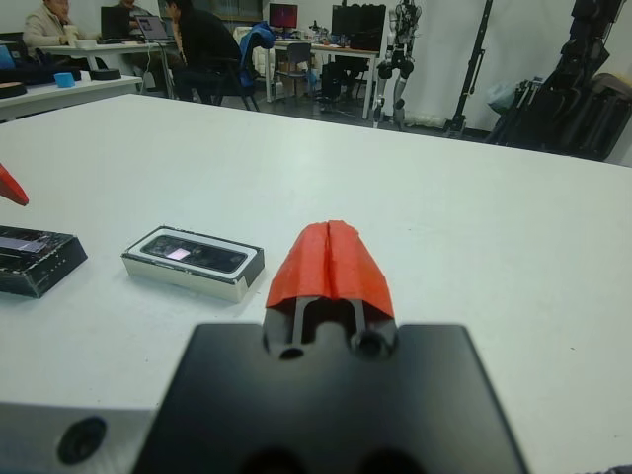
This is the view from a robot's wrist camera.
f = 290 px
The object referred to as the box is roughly 109 mm long.
